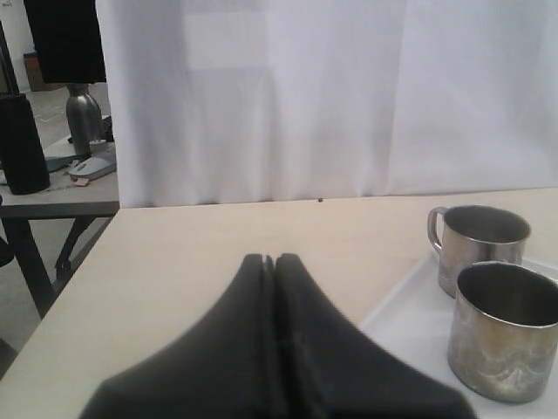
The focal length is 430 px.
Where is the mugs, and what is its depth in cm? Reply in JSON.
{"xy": [505, 327], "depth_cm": 30.5}
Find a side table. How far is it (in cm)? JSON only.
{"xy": [52, 187], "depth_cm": 80.0}
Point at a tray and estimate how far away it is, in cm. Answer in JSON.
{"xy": [405, 327], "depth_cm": 41.7}
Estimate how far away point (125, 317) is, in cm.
44.7
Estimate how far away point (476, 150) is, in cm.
68.0
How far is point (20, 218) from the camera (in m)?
0.761
